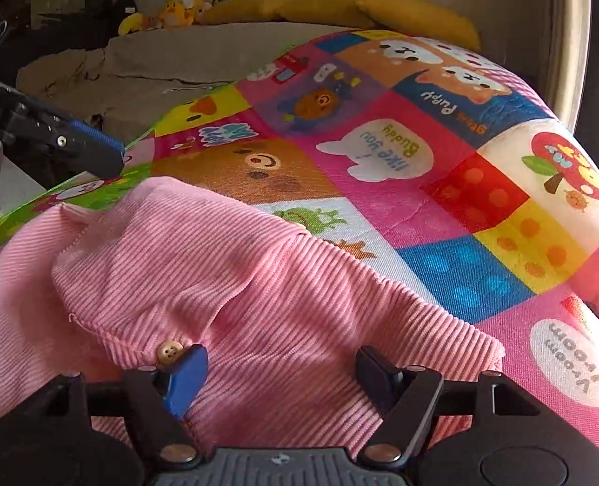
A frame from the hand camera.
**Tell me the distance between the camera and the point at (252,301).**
Maybe 14.7 cm.

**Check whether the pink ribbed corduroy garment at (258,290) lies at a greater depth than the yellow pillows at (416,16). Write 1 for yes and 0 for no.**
0

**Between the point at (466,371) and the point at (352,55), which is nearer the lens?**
The point at (466,371), by the look of it.

